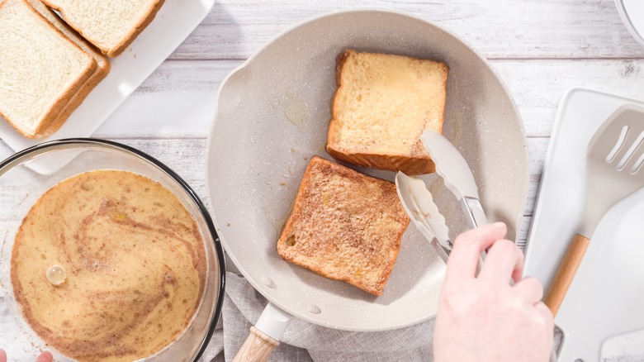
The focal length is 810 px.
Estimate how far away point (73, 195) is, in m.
0.710
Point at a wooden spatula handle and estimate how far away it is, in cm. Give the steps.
Location: (566, 273)
Opposite edges: (550, 311), (583, 236)
Size in the image = √((583 - 550)² + (311 - 236)²) = 82 px
True size ≈ 7.5 cm
Depth = focal length · true size / size in the image = 810 · 7.5 / 82 = 74.1 cm
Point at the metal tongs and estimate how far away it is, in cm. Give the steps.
Location: (452, 182)
Opposite edges: (435, 132), (445, 261)
Size in the image = √((445 - 435)² + (261 - 132)²) = 129 px
True size ≈ 11.1 cm
Depth = focal length · true size / size in the image = 810 · 11.1 / 129 = 69.7 cm
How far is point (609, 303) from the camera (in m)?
0.769
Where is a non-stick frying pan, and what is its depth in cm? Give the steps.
Location: (298, 131)
Opposite edges: (216, 226), (504, 87)
Size in the image = √((504 - 216)² + (226 - 87)²) = 320 px
True size ≈ 29.1 cm
Depth = focal length · true size / size in the image = 810 · 29.1 / 320 = 73.7 cm
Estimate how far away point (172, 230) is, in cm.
70.3
